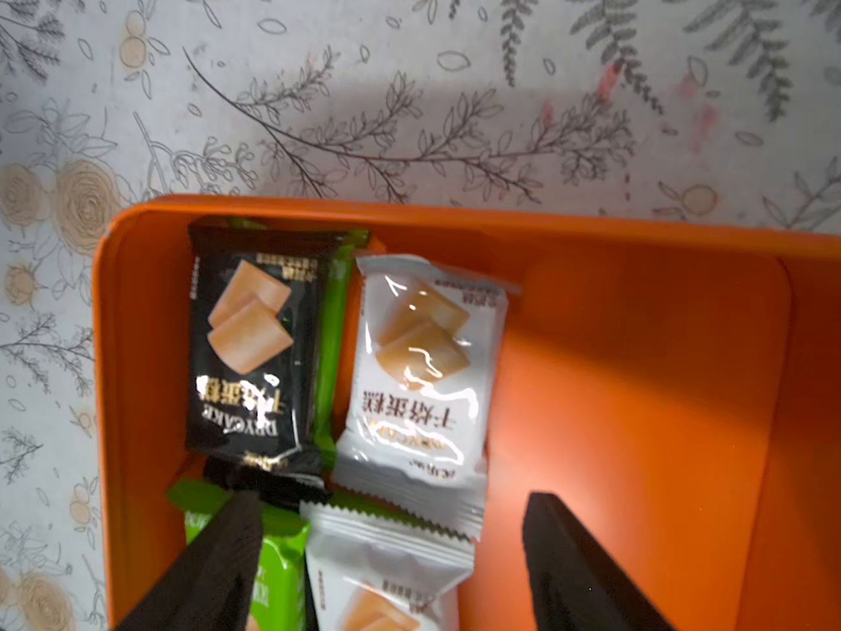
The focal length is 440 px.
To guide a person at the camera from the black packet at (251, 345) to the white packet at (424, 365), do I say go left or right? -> Right
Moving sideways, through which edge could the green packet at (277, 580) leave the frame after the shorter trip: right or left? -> Left
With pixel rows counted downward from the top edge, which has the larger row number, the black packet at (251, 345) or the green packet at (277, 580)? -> The green packet
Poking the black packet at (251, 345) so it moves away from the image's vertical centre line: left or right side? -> Right
